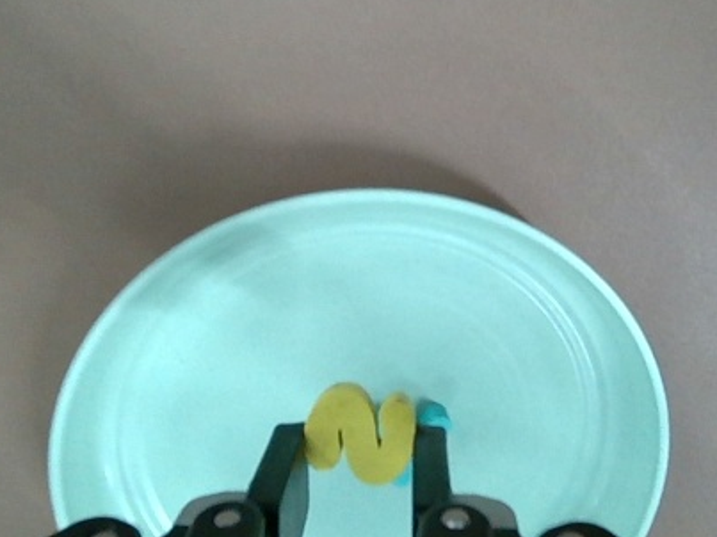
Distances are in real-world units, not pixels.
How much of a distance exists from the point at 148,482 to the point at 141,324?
0.211 ft

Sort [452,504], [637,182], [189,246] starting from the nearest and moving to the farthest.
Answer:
[452,504] < [189,246] < [637,182]

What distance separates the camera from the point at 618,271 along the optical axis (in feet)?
0.77

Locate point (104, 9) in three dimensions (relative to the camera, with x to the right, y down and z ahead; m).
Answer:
(-0.074, -0.075, 0.200)

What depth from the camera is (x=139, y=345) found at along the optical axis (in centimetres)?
22.2

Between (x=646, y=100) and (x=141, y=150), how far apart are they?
16.0 cm

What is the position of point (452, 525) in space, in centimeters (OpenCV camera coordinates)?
(1.6, 4.3, 11.8)

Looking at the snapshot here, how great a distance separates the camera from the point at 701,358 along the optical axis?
24.6cm

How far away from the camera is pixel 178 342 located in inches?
8.95

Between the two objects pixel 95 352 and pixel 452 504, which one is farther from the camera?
pixel 95 352

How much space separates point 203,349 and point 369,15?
0.389 feet

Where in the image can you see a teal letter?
(440,415)

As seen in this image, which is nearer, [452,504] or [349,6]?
[452,504]

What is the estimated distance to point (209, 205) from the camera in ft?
0.73

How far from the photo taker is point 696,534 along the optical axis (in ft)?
0.90

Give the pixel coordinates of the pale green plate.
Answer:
(226, 322)

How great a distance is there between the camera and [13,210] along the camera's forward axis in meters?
0.22

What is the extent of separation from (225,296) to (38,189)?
0.07 metres

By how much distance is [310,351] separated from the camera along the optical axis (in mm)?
234
